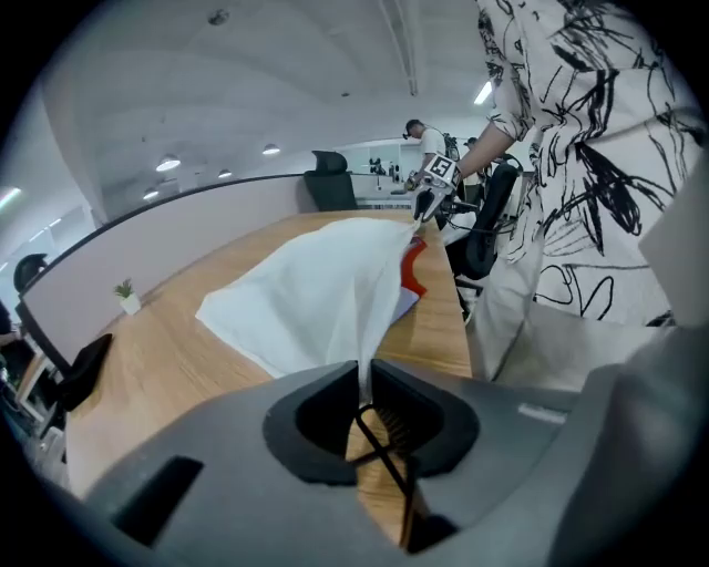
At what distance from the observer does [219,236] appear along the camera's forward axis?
55.5cm

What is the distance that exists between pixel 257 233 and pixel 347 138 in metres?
5.736

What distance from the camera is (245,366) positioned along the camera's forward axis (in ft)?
0.458

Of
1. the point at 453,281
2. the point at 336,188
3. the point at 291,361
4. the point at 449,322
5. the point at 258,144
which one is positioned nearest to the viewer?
the point at 291,361

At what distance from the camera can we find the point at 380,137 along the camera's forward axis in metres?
4.305

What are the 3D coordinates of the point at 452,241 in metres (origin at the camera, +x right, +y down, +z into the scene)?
(0.555, -0.233, 0.928)

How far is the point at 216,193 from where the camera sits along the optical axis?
1.635 feet

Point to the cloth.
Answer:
(320, 294)

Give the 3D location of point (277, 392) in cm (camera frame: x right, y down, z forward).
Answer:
(-3.7, 5.0, 6.2)

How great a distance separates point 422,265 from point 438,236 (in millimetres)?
171

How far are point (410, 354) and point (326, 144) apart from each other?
21.080 feet

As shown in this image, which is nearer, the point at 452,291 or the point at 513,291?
the point at 452,291

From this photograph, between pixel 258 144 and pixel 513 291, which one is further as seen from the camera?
pixel 258 144

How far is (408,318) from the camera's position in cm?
18.3

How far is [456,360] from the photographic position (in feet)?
0.437

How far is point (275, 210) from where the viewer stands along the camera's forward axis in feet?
2.679

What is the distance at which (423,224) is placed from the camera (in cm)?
50.0

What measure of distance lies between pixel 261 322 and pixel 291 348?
0.177 feet
